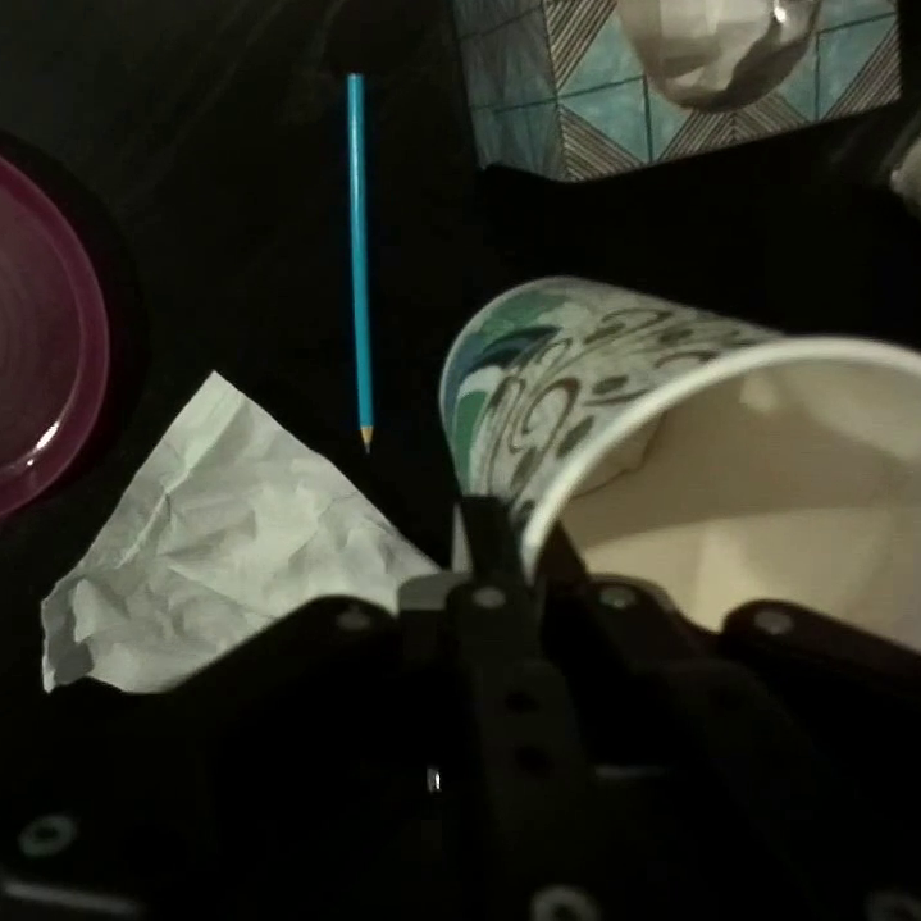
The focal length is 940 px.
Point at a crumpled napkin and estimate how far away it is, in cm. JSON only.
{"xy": [231, 552], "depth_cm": 46.8}
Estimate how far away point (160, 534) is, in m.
0.453
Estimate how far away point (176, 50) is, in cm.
40.6
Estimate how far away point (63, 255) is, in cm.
42.2
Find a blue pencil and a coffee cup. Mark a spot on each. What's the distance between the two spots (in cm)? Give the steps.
Blue pencil: pixel (358, 256), depth ≈ 43.2 cm
Coffee cup: pixel (601, 366), depth ≈ 16.7 cm
Gap in the image plane ≈ 8.6 cm
Depth gap = 43.2 - 16.7 = 26.5 cm
Straight-line distance = √(gap in the image plane² + depth gap²) = √(8.6² + 26.5²) = 27.9 cm
